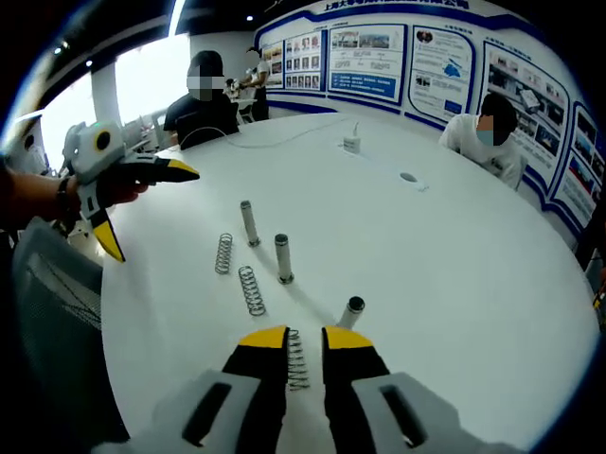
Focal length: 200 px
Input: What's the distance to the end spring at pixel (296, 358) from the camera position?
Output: 5.6 in.
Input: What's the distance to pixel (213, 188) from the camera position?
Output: 13.3 in.
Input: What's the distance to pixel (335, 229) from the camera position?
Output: 10.3 in.
